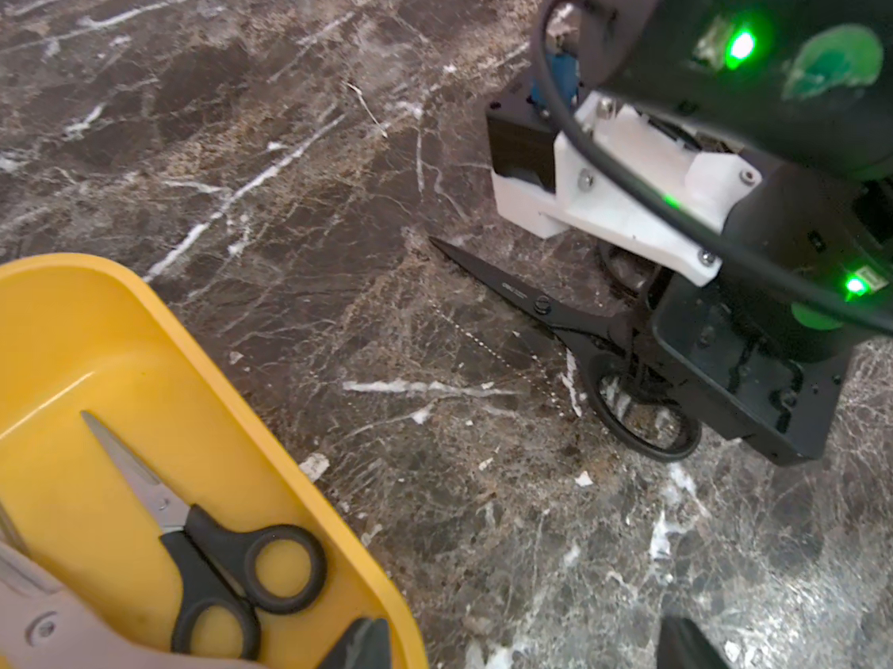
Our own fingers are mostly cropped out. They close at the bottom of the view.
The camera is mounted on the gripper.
Prompt: How far is the storage box seen at (132, 284) in front of your fingers, counting only the direction they point? I need it in inches.
Response: 5 inches.

Prompt: My fingers vs the storage box seen at (132, 284): how far apart, left to right? I need it in inches.
Response: 6 inches to the left.

Prompt: From the end effector's own viewpoint, up or down to point at the storage box seen at (132, 284)?
Response: Up.

